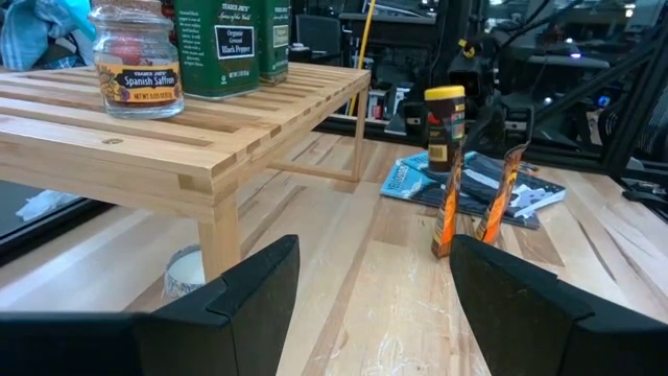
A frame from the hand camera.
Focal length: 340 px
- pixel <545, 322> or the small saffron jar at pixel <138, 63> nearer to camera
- pixel <545, 322>
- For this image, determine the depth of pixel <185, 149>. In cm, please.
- about 15.1 centimetres
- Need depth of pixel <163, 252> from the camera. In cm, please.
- about 37.0 centimetres
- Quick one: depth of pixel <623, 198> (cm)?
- about 57.5 centimetres
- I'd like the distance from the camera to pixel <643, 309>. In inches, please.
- about 13.1 inches
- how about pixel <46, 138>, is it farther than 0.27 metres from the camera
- no
